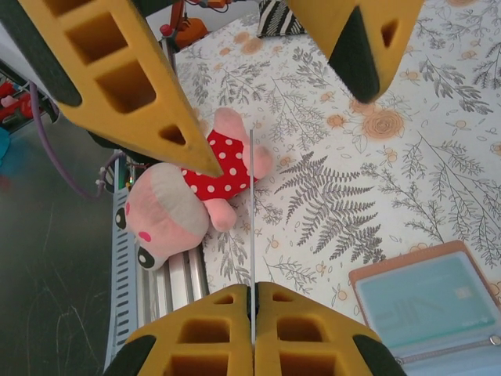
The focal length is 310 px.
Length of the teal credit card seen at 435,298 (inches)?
Approx. 3.8 in.

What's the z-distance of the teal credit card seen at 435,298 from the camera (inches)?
Approx. 10.1 in.

